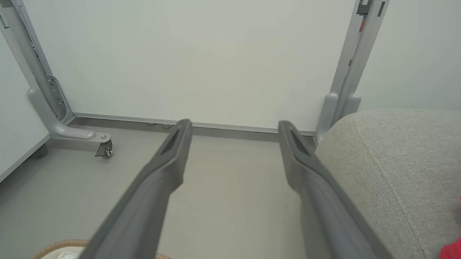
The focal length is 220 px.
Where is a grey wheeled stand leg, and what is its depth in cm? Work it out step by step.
Pixel: (63, 132)
Edge pixels: (32, 104), (111, 155)
Span in pixels = sqrt((111 - 32)^2 + (155 - 104)^2) = 94 px
Actual span: about 28.7 cm
Distance from the camera = focal length * actual span / span in pixels = 220 * 28.7 / 94 = 67.2 cm
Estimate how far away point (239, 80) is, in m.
0.688
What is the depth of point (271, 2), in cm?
55.8
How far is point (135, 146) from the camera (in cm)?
80.6
